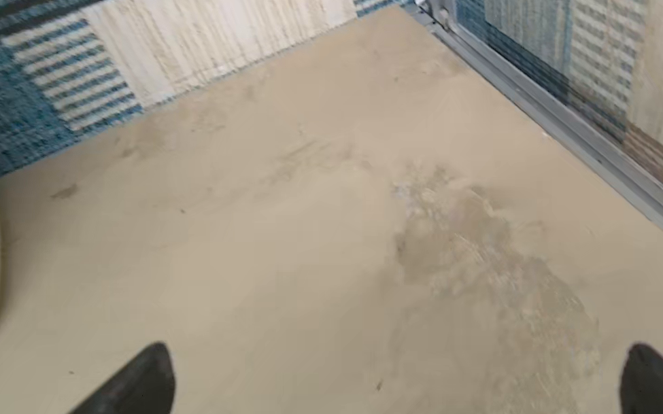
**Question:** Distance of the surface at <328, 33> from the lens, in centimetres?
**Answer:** 50.1 centimetres

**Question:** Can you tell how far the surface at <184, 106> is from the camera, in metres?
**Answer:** 0.484 metres

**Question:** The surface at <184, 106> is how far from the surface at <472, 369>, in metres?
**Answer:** 0.367 metres

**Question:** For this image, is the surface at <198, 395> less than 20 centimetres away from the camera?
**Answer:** no

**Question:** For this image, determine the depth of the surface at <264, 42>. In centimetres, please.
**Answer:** 50.9 centimetres

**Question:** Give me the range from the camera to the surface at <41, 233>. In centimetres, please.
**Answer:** 42.2 centimetres

